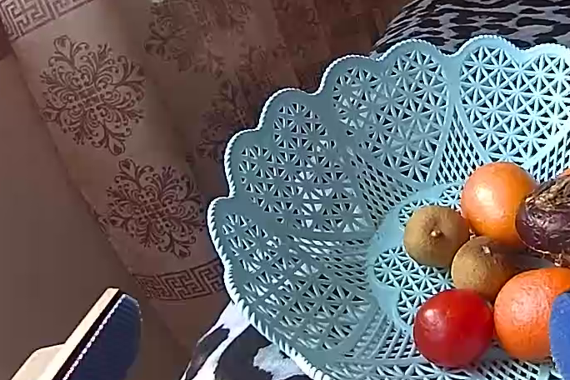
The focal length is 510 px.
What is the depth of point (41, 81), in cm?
50.8
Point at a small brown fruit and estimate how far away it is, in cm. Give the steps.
Position in the image: (436, 231)
Edge pixels: (416, 261), (452, 209)
Apparent size = sqrt((452 - 416)^2 + (261 - 209)^2) = 63 px
True size ≈ 2.6 cm
Distance from the camera = focal length * true size / apparent size = 510 * 2.6 / 63 = 21.0 cm
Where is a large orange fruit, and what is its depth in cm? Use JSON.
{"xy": [523, 302], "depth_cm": 16.2}
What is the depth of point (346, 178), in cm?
25.7
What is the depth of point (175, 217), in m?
0.603
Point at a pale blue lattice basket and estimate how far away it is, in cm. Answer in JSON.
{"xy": [334, 167], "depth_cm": 25.5}
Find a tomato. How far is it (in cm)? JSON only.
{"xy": [454, 325], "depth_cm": 17.0}
